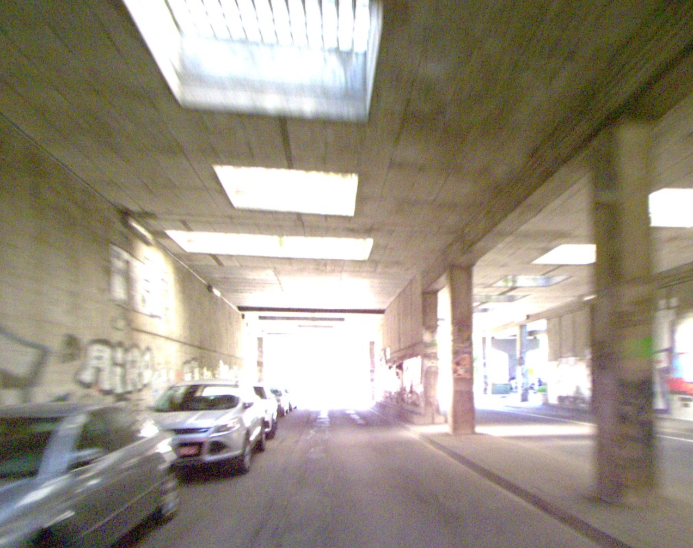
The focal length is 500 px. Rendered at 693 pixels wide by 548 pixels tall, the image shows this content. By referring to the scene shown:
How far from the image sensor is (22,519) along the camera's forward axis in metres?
3.14

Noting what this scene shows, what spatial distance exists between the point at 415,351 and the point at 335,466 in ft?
27.1

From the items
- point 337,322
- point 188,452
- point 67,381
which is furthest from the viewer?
point 337,322

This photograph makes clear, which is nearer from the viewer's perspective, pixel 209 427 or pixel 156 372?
pixel 209 427

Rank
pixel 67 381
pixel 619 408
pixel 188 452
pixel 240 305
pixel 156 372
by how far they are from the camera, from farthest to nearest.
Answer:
pixel 240 305
pixel 156 372
pixel 67 381
pixel 188 452
pixel 619 408

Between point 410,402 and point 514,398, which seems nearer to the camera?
point 410,402

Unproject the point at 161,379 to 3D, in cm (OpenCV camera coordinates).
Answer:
(-455, 267, 1279)

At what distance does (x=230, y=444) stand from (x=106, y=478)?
3.68 meters

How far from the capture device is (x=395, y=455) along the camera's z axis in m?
10.1

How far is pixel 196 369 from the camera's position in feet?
53.2

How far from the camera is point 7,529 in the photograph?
3.00 meters

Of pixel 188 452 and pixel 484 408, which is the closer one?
pixel 188 452

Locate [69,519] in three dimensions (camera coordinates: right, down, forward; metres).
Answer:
(-1.93, 1.72, 3.46)

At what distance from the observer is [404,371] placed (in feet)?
62.8

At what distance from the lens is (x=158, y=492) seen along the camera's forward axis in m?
5.39

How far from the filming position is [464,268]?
1172 cm

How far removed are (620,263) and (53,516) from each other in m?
5.41

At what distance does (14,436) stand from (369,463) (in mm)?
6508

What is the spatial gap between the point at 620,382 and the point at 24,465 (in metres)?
6.26

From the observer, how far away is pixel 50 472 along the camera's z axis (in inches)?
174

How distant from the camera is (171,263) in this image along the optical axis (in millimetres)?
14606

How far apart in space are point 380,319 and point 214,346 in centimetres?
1082

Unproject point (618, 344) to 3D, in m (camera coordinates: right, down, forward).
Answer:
(2.88, 0.71, 4.87)
